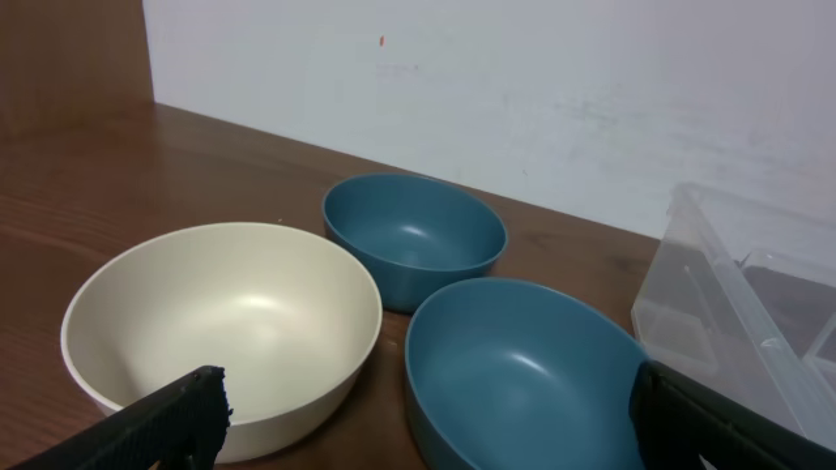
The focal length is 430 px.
If x were measured rightward from the left edge, which of the white bowl near (244, 298) and the image centre would have the higher x, the object or the centre? the centre
To put the white bowl near (244, 298) at the image centre by sliding the object itself, should it move left or right? right
